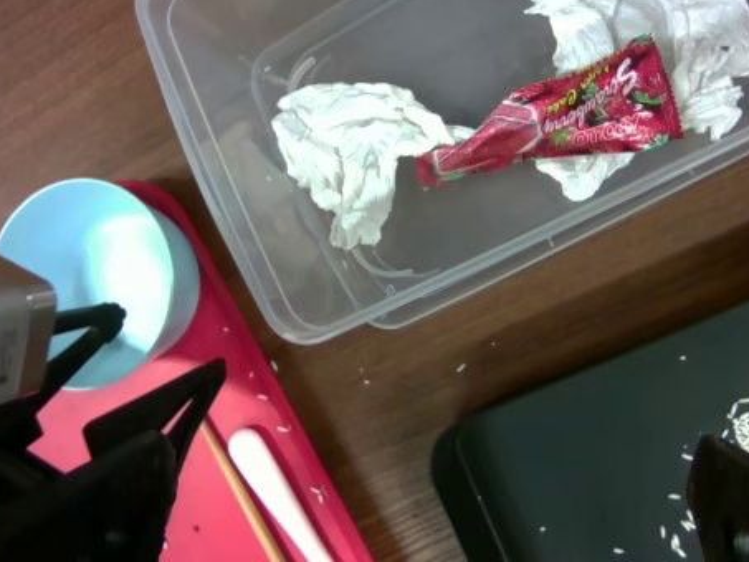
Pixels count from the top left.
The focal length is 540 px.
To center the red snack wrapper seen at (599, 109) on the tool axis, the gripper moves 8cm to the right and 3cm up.
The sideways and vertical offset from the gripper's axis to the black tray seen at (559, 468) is 7cm to the right and 16cm down.
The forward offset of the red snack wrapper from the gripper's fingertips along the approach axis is 21cm.
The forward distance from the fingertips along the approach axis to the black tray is 15cm.
